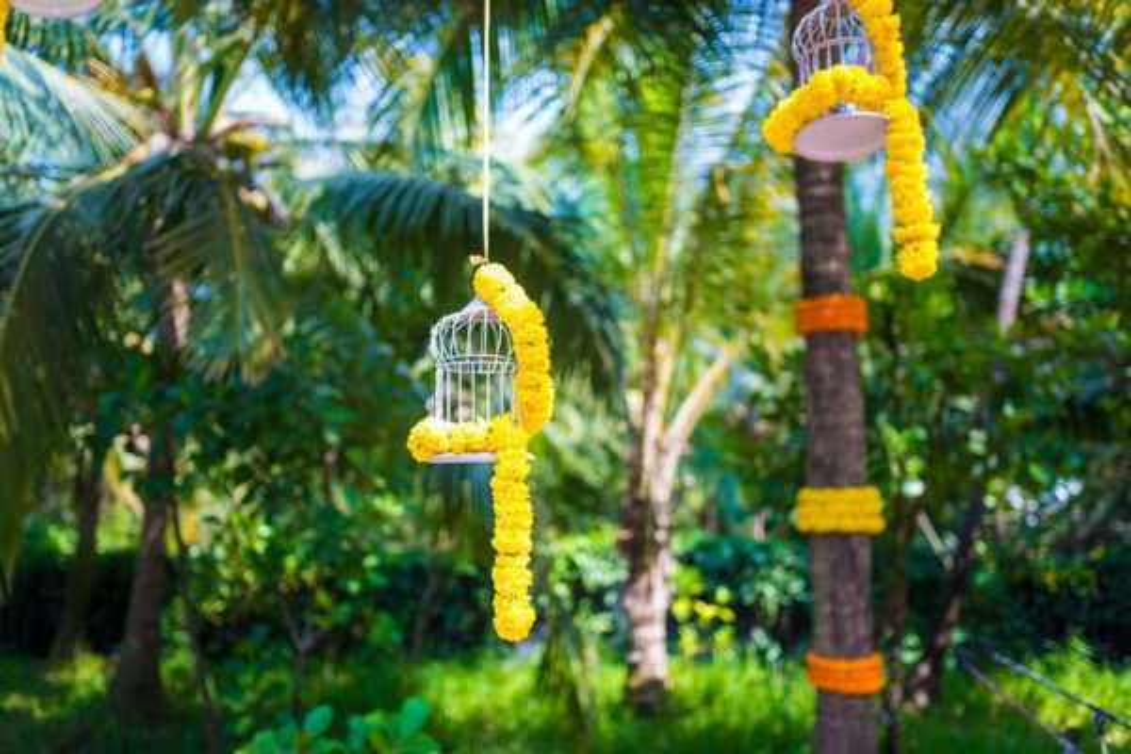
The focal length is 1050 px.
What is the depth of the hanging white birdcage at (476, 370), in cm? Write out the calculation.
Edge pixels: (475, 296), (469, 463)
Physical size ≈ 38.3 cm
Size in pixels = √((475 − 469)² + (463 − 296)²) = 167 px
Distance from the camera = focal length × physical size / size in pixels = 1050 × 38.3 / 167 = 240.8 cm
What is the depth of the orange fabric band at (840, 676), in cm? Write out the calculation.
Edge pixels: (807, 673), (885, 674)
Physical size ≈ 29.1 cm
Size in pixels = √((885 − 807)² + (674 − 673)²) = 78 px
Distance from the camera = focal length × physical size / size in pixels = 1050 × 29.1 / 78 = 391.7 cm
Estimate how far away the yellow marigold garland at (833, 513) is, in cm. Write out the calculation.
Edge pixels: (793, 510), (882, 510)
Physical size ≈ 33.4 cm
Size in pixels = 882 − 793 = 89 px
Distance from the camera = focal length × physical size / size in pixels = 1050 × 33.4 / 89 = 394.0 cm
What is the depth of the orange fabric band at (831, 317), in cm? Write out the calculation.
Edge pixels: (794, 315), (867, 313)
Physical size ≈ 27.7 cm
Size in pixels = √((867 − 794)² + (315 − 313)²) = 73 px
Distance from the camera = focal length × physical size / size in pixels = 1050 × 27.7 / 73 = 398.4 cm
